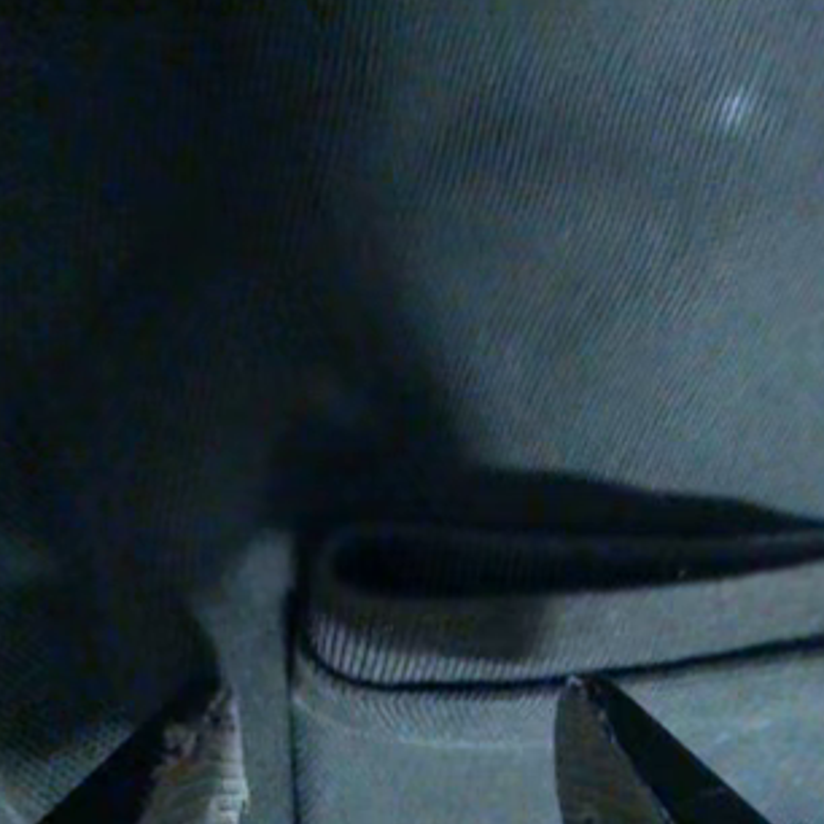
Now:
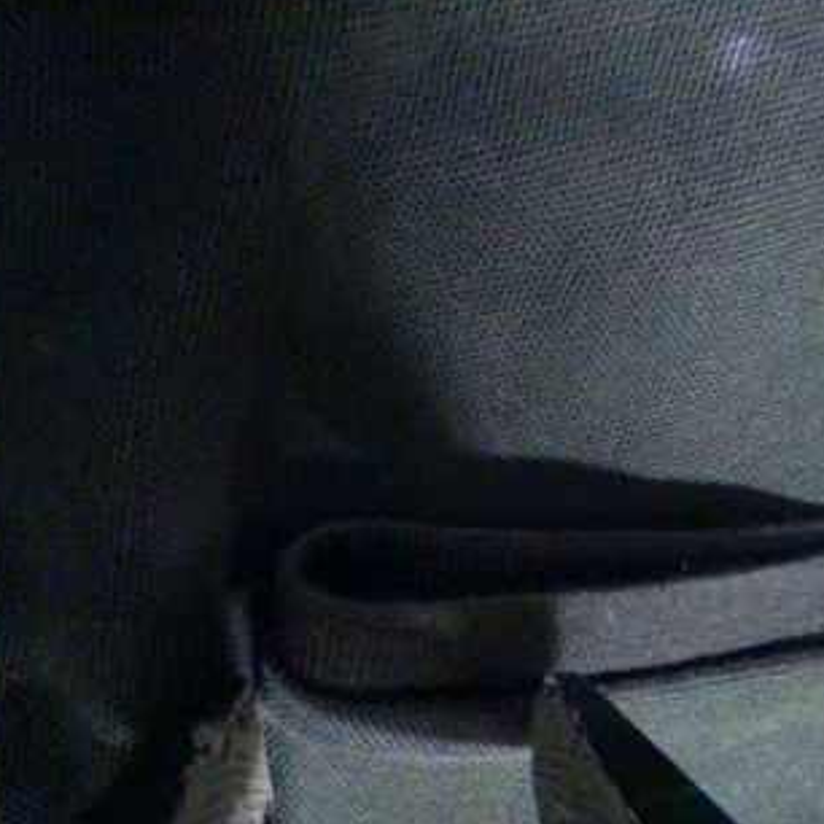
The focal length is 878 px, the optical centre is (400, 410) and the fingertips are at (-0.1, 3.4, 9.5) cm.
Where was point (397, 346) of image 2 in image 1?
[421, 368]
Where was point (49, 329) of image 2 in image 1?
[116, 353]
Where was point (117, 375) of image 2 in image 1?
[171, 395]
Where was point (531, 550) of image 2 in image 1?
[542, 554]
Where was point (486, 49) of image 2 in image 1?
[505, 108]
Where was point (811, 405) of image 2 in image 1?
[802, 426]
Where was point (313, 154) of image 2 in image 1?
[349, 199]
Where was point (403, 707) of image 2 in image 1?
[423, 696]
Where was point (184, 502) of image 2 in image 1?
[228, 505]
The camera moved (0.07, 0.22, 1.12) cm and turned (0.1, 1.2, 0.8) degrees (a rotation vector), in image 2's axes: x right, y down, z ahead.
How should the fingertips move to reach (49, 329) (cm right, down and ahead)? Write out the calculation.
In image 1: (116, 353)
Lens distortion: small
With the camera's turn undone = (116, 353) rotated by (-0.1, -1.2, -0.8) degrees = (95, 358)
Parallax in x = 95 − 49 = 46 px
Pixels from centre = 95 − 400 = -305 px
Depth = (focal length × move right − pixels from centre × move ahead) / parallax = (878 × 0.07 − (-305) × 1.12) / 46 = (61.46 − (-341.6)) / 46 = 403.06 / 46 = 8.8 cm
Right of the camera = (x − centre x) × depth / focal length = (49 − 400) × 8.8 / 878 = -3.5 cm
Down from the camera = (y − centre y) × depth / focal length = (329 − 410) × 8.8 / 878 = -0.8 cm
From the fingertips = (right, down, depth) − fingertips = (-3.5, -0.8, 8.8) − (-0.1, 3.4, 9.5) = (-3.4, -4.2, -0.7) cm
Between the fingers? no
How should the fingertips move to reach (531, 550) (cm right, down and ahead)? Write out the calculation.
In image 1: (542, 554)
Lens distortion: small
With the camera's turn undone = (542, 554) rotated by (-0.1, -1.2, -0.8) degrees = (525, 553)
Parallax in x = 525 − 531 = -6 px, too small to triangulate
Depth ≈ 10.1 cm
Right of the camera = (x − centre x) × depth / focal length = (531 − 400) × 10.1 / 878 = 1.5 cm
Down from the camera = (y − centre y) × depth / focal length = (550 − 410) × 10.1 / 878 = 1.6 cm
From the fingertips = (right, down, depth) − fingertips = (1.5, 1.6, 10.1) − (-0.1, 3.4, 9.5) = (1.6, -1.8, 0.6) cm
Between the fingers? maybe
